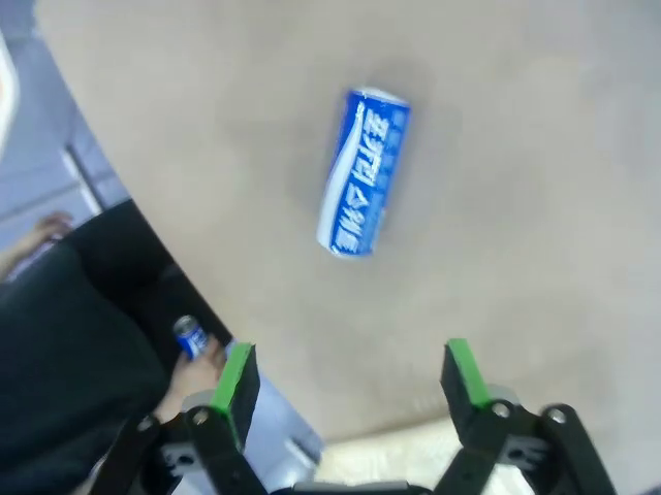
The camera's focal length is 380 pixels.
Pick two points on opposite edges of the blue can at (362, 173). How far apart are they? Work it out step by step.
Actual size ≈ 4.6 cm
Edges: (333, 167), (391, 180)
Apparent size = √((391 - 333)² + (180 - 167)²) = 59 px
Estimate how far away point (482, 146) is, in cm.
28.5
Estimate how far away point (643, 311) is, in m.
0.285
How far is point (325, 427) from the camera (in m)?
0.479
